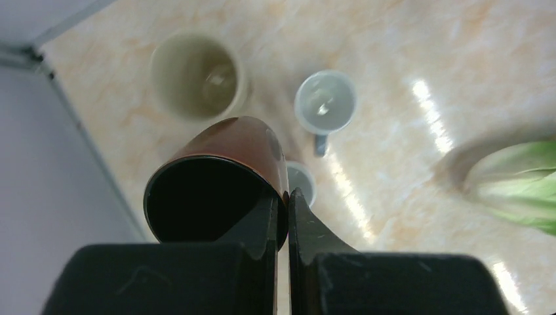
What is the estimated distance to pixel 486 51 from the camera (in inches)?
14.74

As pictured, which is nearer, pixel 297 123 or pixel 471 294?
pixel 471 294

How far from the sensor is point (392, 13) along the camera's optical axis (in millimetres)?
375

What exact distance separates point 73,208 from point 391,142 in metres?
0.468

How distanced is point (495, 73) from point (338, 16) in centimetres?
22.5

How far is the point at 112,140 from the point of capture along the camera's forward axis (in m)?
0.426

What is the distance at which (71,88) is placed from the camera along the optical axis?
1.372 feet

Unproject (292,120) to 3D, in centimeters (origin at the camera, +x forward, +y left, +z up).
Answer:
(40.5, -1.3, 5.3)

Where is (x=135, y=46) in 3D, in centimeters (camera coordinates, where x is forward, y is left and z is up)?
(40.3, 21.1, 15.9)

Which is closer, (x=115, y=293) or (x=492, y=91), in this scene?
(x=115, y=293)

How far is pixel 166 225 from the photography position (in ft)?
0.454

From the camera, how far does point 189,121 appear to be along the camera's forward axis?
0.275m

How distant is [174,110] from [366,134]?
25.6 centimetres

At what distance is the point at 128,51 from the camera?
1.327ft

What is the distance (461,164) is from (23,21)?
640 mm

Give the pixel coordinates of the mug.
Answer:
[217,180]

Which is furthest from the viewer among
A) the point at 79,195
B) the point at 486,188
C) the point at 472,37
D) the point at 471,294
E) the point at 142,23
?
the point at 79,195

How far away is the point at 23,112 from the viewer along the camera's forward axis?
1.317ft
